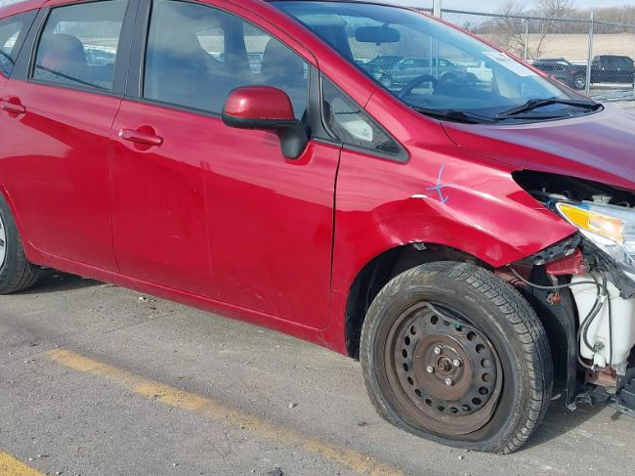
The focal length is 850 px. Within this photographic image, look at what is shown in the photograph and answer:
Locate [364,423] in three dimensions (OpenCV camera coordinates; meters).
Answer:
(0.20, 0.76, 3.51)

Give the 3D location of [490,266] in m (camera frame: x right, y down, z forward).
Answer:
(0.65, 0.11, 3.17)

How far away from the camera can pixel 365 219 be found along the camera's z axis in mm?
3278

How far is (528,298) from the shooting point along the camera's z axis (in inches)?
123

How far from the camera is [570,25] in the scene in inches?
677

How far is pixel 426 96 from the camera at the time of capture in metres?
3.51

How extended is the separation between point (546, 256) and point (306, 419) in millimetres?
1242

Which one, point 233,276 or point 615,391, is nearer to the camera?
point 615,391

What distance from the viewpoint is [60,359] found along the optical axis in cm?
424

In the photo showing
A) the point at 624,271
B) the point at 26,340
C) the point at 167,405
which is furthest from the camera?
the point at 26,340

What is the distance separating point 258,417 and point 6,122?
2.30 m

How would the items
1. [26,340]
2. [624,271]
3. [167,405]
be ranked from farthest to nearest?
[26,340] > [167,405] > [624,271]

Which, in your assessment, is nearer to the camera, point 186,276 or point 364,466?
point 364,466

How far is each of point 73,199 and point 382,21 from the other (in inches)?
70.7

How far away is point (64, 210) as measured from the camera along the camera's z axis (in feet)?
14.6

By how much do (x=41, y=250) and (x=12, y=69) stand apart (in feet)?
3.38

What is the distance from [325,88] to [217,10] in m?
0.78

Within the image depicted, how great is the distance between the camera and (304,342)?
4465 mm

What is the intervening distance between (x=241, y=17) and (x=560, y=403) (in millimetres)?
2195

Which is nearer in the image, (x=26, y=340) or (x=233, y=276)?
(x=233, y=276)

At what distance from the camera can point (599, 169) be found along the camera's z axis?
3046 mm

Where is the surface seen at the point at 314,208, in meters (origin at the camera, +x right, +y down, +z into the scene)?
(-0.01, -0.12, 3.41)

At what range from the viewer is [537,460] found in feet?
10.4
